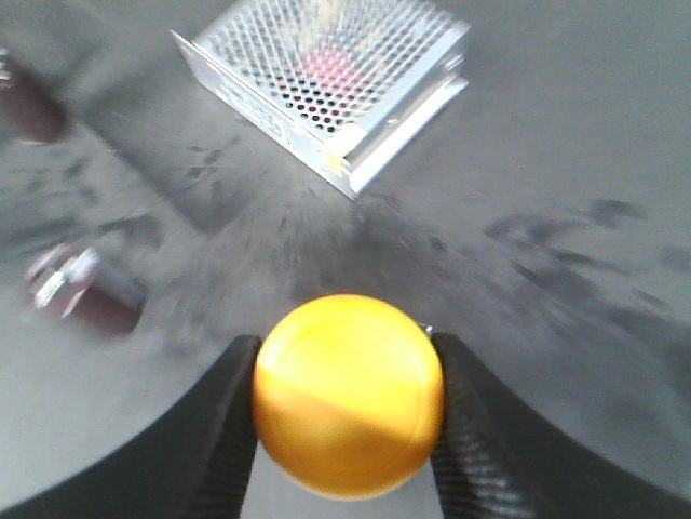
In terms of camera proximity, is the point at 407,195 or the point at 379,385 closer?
the point at 379,385

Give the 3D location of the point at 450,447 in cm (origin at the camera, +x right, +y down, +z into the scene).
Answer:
(2.0, 3.8, 9.9)

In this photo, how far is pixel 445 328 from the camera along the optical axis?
281 mm

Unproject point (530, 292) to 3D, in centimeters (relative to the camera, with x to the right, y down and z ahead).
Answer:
(9.9, 2.7, 28.6)

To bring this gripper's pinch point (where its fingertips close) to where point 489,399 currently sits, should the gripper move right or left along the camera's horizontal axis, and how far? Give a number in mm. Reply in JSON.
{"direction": "right", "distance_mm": 24}

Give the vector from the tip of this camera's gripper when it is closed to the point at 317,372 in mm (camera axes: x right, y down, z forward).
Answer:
(-5, -5, -17)

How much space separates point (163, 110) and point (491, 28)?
0.766ft

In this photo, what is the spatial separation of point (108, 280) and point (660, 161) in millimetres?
312

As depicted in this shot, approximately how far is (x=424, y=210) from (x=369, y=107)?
0.220 ft

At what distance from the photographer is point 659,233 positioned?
29.8 centimetres

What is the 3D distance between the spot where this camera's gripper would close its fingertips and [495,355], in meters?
0.173

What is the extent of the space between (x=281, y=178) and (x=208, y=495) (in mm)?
268

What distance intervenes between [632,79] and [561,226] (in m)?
0.124

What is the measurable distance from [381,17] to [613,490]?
1.042 ft

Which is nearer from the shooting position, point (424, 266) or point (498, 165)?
point (424, 266)

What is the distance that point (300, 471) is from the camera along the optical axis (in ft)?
0.331

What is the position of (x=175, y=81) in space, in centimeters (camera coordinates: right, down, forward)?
(-11.7, -11.1, 37.3)

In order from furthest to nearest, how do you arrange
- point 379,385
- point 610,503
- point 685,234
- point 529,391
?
1. point 685,234
2. point 529,391
3. point 379,385
4. point 610,503

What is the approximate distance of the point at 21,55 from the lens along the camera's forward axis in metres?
0.396

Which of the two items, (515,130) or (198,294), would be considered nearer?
(198,294)

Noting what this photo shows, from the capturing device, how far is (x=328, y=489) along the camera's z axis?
3.99 inches

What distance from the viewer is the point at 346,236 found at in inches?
12.15

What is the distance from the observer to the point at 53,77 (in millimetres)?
382

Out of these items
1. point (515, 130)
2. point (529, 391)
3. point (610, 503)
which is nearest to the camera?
point (610, 503)

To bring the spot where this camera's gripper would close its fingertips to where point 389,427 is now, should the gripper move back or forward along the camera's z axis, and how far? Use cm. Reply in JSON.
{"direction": "back", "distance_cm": 2.1}

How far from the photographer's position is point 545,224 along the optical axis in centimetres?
30.5

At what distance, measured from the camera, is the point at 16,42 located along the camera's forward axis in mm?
402
